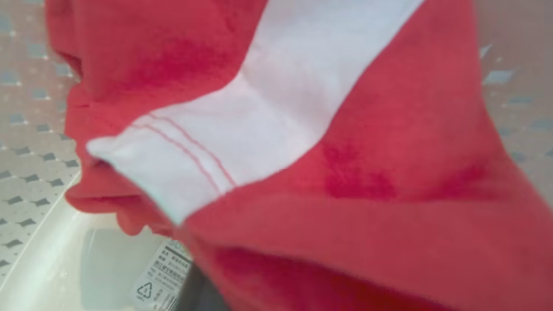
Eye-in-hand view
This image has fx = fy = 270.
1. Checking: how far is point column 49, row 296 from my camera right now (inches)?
That's 6.2 inches.
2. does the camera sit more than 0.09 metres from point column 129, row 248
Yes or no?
yes
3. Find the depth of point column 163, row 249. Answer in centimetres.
Somewhere near 17.0 centimetres.
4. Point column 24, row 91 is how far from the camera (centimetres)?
9.9 centimetres.
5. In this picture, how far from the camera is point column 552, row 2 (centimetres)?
It's about 7.0 centimetres away.
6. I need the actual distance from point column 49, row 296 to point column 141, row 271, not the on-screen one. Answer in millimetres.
It's about 57 millimetres.
